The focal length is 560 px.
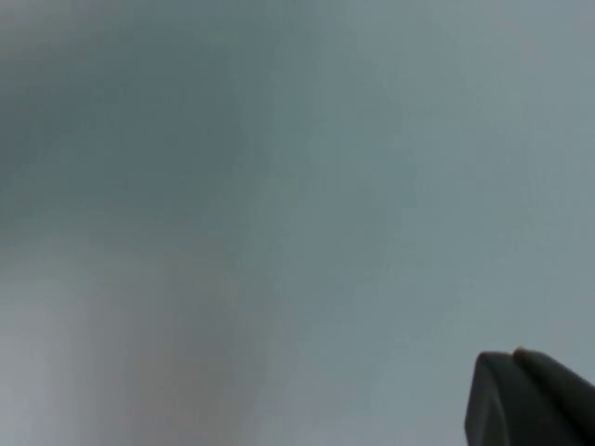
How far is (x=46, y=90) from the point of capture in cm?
36.7

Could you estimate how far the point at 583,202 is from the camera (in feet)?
1.30

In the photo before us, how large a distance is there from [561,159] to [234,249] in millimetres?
238

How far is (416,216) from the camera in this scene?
38.0cm

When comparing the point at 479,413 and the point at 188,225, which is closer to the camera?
the point at 479,413

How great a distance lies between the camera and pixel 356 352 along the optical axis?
355mm

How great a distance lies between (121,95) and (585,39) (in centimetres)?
33.8

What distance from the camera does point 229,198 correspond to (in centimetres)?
36.7

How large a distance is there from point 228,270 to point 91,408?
112mm

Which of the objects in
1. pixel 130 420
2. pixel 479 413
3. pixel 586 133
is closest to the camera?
pixel 479 413

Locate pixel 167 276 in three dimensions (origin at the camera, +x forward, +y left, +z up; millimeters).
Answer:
(352, 80, -23)

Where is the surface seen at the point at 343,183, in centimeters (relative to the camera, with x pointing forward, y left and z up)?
(37.9, -3.2, 3.7)

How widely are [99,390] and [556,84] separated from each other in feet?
1.22

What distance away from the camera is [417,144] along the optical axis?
0.39 meters

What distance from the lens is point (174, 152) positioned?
0.37 m

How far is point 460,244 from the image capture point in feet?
1.24

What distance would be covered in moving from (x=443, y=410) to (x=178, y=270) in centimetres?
18.6

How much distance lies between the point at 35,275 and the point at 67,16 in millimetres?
173

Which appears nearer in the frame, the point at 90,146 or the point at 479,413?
the point at 479,413

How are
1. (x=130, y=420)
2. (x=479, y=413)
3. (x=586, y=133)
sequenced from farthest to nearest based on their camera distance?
(x=586, y=133), (x=130, y=420), (x=479, y=413)

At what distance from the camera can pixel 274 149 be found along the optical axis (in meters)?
0.38

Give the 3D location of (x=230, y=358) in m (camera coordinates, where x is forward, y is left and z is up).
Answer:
(0.346, 0.040, -0.073)
